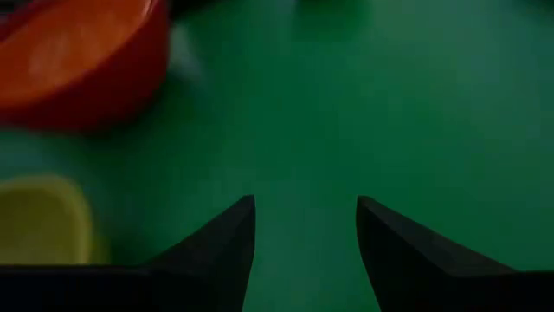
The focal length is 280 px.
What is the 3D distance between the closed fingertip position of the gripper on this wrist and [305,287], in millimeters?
132

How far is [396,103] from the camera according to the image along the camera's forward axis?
0.934 ft

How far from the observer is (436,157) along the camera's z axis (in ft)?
0.801

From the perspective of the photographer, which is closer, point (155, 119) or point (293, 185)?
point (293, 185)

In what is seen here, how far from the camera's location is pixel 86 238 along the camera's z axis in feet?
0.628

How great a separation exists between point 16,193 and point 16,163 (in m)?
0.205

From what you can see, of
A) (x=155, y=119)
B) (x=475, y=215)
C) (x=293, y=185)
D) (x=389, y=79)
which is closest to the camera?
(x=475, y=215)

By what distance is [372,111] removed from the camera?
287 millimetres

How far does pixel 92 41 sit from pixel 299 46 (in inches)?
10.59

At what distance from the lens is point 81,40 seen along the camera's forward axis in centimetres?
36.3

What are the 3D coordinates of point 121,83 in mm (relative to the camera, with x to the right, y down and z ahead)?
(-165, -77, 290)

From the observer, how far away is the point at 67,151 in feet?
1.213

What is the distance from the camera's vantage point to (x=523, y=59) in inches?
10.91

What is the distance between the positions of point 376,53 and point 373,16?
0.074m

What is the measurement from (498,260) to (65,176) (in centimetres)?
44.6

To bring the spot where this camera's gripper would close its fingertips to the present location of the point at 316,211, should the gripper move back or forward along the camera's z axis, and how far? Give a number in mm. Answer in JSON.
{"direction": "forward", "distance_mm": 134}

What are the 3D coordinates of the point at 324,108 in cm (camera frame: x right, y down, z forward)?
(4.7, -5.2, 30.4)

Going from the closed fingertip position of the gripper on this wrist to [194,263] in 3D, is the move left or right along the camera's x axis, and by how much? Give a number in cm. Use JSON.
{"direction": "left", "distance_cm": 2.8}

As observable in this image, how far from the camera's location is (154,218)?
0.917 ft

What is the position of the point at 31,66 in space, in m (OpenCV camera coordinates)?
(-0.310, -0.114, 0.347)

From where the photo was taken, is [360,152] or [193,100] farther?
[193,100]

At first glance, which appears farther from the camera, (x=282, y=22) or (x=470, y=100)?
(x=282, y=22)

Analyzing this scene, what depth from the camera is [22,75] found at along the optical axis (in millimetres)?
337

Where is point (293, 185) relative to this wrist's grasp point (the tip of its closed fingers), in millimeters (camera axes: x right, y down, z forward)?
(2, 7, 153)

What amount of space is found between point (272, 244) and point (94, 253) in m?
0.130

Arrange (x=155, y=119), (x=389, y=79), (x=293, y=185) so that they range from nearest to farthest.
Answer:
(x=293, y=185)
(x=389, y=79)
(x=155, y=119)

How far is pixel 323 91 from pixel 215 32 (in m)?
0.227
